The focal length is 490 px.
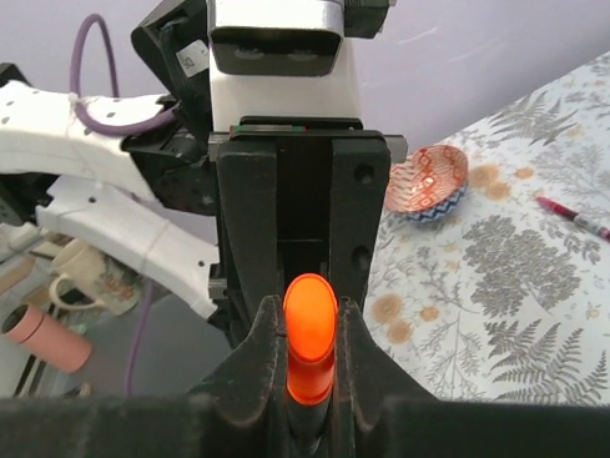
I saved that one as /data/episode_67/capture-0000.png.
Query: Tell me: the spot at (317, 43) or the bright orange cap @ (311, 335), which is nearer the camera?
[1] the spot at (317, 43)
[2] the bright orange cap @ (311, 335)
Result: 2
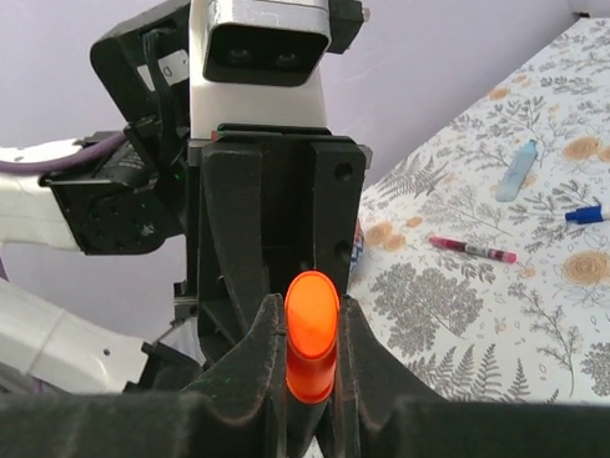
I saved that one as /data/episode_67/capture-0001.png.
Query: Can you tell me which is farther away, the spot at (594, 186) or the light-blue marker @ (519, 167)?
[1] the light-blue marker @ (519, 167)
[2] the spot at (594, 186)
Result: 1
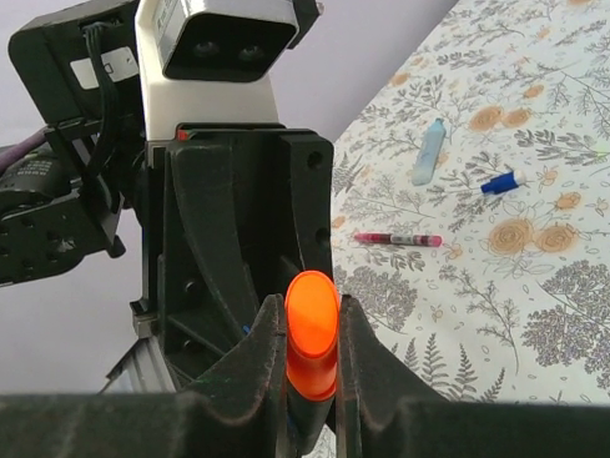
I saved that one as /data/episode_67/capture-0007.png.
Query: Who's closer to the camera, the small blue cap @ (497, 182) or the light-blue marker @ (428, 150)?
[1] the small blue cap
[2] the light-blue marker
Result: 1
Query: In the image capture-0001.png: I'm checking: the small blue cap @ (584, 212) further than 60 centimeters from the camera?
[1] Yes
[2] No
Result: 2
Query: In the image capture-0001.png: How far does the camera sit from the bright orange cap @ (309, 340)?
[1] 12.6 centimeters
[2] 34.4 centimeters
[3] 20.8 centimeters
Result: 1
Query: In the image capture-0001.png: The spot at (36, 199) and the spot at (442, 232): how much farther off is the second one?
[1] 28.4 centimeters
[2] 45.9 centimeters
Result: 1
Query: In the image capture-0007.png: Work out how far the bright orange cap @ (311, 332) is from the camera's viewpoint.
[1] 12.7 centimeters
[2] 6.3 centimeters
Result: 1
